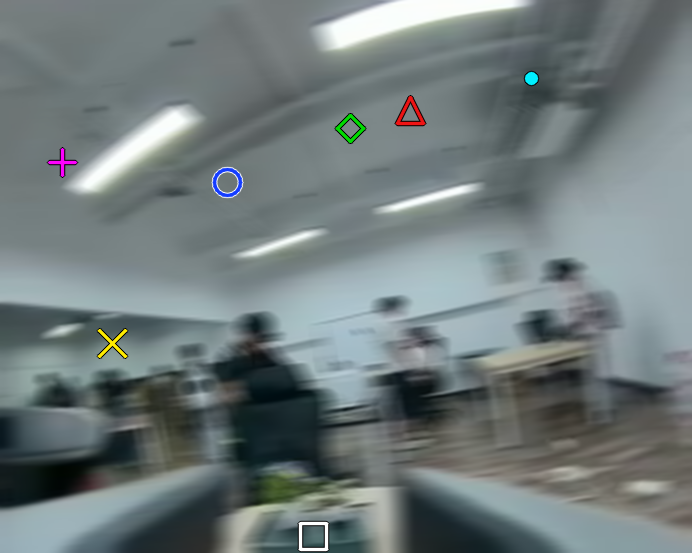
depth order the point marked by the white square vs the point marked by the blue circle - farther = point marked by the blue circle
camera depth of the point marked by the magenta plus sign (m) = 2.40
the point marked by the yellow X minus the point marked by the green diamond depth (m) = 1.84
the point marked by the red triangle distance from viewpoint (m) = 3.23
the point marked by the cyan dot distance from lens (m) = 2.44
